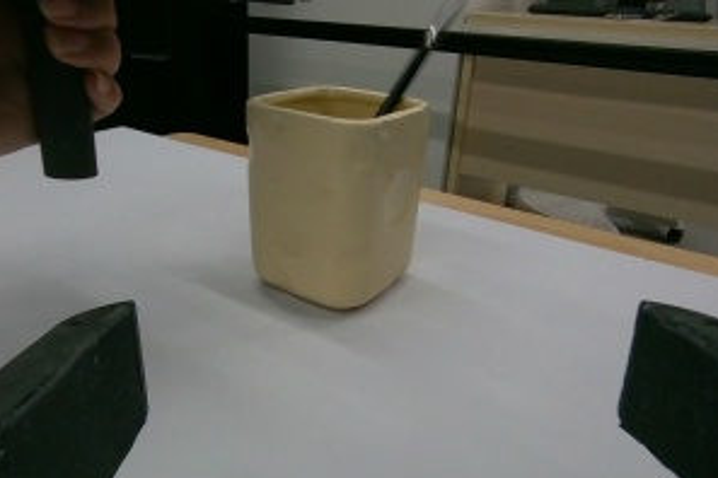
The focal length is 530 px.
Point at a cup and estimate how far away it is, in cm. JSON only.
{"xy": [337, 160], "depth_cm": 25.4}
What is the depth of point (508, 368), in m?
0.264
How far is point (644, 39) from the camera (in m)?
1.121
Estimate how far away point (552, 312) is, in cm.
31.4
